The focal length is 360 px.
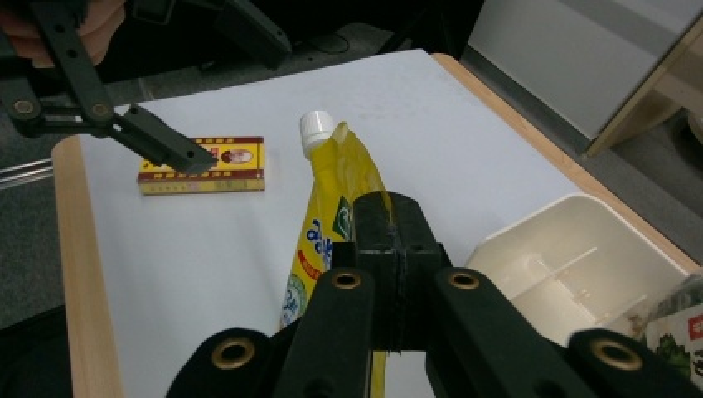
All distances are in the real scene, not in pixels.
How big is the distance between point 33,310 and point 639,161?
2066mm

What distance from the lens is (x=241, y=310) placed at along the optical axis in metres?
0.300

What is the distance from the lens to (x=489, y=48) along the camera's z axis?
1600mm

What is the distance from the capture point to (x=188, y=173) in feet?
0.536

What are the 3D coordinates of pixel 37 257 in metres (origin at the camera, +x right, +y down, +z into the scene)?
(-0.867, 0.164, 0.989)

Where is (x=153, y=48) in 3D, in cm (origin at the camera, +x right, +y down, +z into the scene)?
(-71.6, -54.5, 129.9)

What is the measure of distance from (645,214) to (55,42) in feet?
5.275

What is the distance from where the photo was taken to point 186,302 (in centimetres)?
30.0

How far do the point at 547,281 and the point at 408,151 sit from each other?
0.206 m

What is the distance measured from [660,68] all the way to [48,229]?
75.62 inches

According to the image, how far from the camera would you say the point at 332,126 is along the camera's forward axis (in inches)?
7.57

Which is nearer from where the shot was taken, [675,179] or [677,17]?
[677,17]

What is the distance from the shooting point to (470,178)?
42.3 cm

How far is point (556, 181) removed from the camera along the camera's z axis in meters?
0.433

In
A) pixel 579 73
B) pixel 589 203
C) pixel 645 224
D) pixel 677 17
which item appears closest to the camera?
pixel 589 203

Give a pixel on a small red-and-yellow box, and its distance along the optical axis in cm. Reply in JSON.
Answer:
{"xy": [236, 163], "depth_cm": 37.2}

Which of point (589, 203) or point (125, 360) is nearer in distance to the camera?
point (125, 360)

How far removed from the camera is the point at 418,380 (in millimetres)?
281
